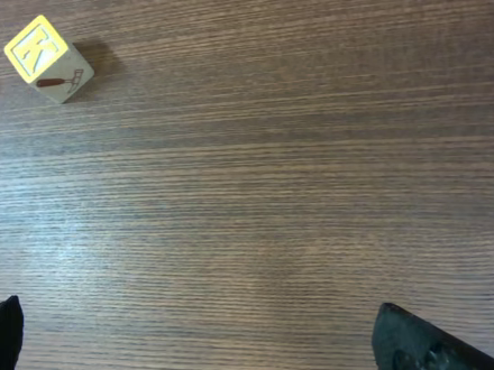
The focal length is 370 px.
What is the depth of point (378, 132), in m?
0.181
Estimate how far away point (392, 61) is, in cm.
18.5
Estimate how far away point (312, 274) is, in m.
0.177
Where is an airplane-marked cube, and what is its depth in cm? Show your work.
Pixel: (51, 65)
Edges: (26, 82), (69, 43)
Apparent size = sqrt((69 - 26)**2 + (82 - 43)**2) = 58 px
Physical size ~ 3.1 cm
Depth = focal length * physical size / apparent size = 370 * 3.1 / 58 = 19.8 cm
